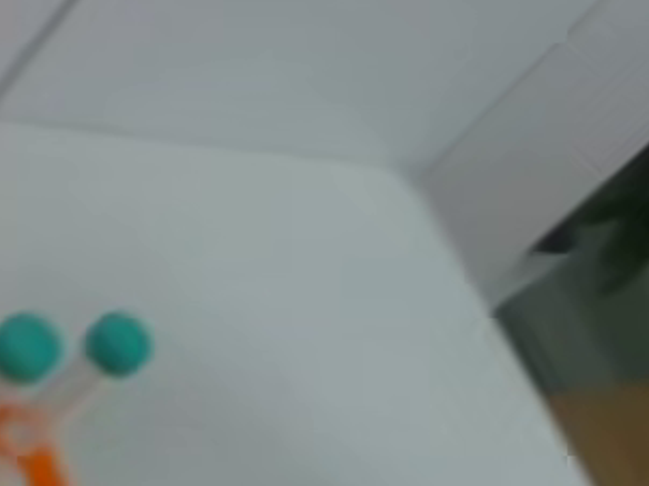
Between pixel 209,179 and pixel 521,334, the more distant from the lens is pixel 521,334.
Pixel 256,482 is at a depth of 608 mm.
The z-distance from the camera to pixel 368,226 is 842 mm.
Pixel 104,97 sits 682 mm from the camera.
Along the camera's viewing axis, pixel 566,463 is 825 mm out.
